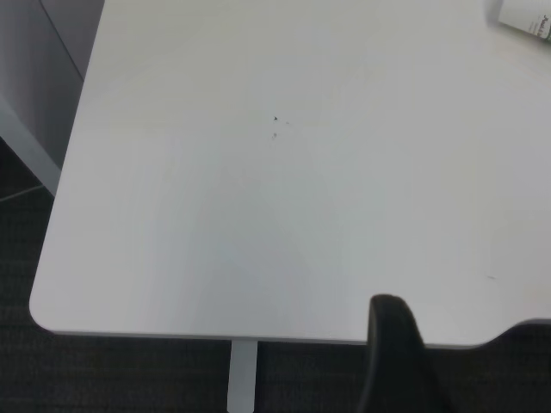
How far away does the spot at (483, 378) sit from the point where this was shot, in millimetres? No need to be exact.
Roughly 1289 mm.

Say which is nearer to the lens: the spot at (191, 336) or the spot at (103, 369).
The spot at (191, 336).

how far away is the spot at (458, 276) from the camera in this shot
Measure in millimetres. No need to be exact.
Roughly 485 mm.

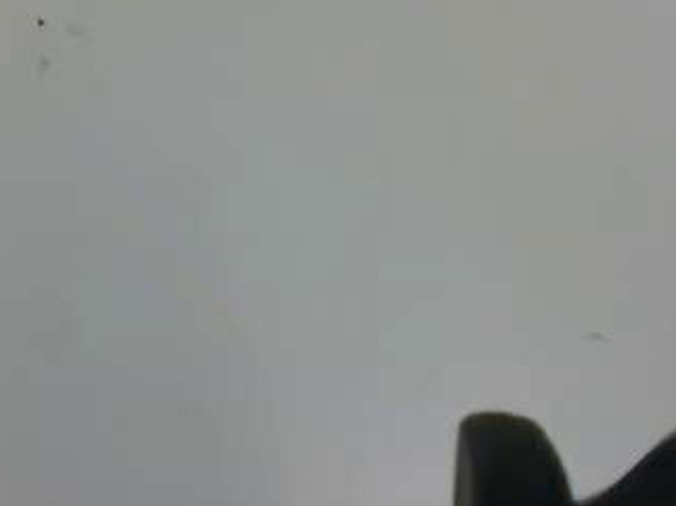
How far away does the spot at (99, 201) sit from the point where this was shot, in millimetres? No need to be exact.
Roughly 518 mm.

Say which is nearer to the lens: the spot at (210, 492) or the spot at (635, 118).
The spot at (210, 492).

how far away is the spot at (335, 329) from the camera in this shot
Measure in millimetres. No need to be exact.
Roughly 499 mm.

